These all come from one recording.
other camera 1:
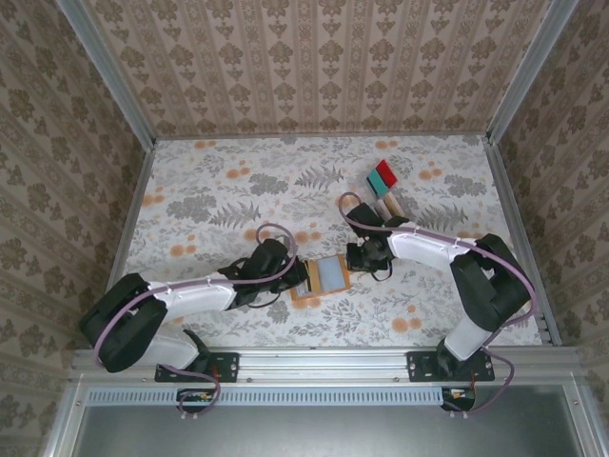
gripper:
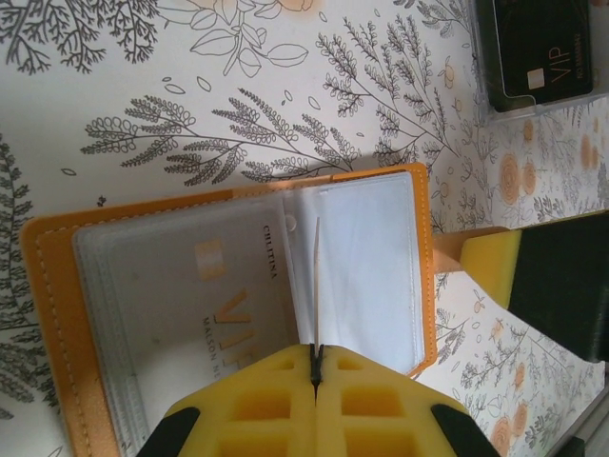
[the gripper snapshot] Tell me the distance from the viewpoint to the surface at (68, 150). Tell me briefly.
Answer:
Estimated at 9.6cm.
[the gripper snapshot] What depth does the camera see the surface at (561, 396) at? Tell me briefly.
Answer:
Roughly 38.4cm.
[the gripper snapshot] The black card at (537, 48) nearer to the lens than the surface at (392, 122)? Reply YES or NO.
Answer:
NO
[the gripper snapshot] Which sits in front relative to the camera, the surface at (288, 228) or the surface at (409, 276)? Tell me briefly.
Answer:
Closer: the surface at (288, 228)
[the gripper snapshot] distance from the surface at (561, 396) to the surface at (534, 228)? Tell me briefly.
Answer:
It's about 34.0cm.
